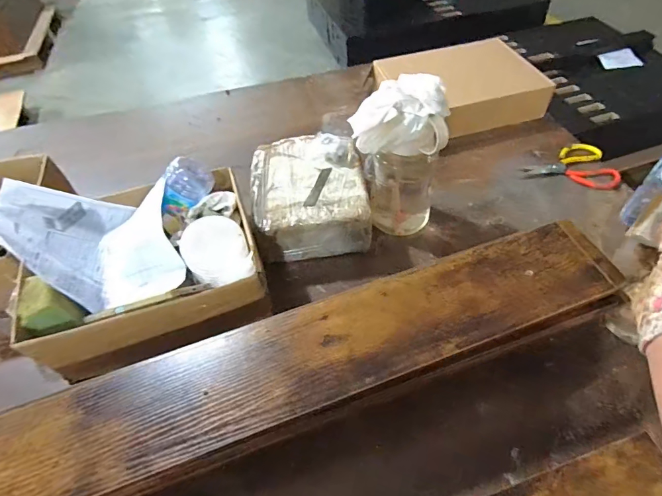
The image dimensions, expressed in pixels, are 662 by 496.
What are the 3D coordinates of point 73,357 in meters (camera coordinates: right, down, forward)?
(-0.327, 0.140, 0.523)

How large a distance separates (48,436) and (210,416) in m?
0.169

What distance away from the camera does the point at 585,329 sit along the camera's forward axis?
0.589 m

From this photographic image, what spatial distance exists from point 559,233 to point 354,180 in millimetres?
337

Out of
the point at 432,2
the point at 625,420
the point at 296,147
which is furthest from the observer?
the point at 432,2

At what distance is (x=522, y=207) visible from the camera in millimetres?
738

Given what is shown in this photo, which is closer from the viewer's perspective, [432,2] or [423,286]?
[423,286]

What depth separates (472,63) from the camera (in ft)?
3.015

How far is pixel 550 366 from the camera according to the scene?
22.38 inches

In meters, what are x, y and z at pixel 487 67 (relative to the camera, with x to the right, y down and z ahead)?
(0.381, -0.438, 0.910)

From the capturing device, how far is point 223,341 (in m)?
0.487

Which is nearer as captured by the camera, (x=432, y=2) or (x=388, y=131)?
(x=388, y=131)

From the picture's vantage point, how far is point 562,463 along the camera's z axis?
457 millimetres

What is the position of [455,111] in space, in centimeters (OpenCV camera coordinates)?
(27.6, -30.0, 83.1)

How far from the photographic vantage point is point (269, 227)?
632mm

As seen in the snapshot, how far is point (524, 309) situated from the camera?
1.486 feet

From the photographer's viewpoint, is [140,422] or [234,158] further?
[234,158]

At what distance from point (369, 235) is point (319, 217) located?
0.096m

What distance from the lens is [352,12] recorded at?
86.41 inches

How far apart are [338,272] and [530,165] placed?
48.4 cm

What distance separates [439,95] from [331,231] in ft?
0.885

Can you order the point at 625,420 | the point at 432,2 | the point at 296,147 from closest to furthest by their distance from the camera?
the point at 625,420 → the point at 296,147 → the point at 432,2

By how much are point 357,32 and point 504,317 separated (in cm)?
222.4
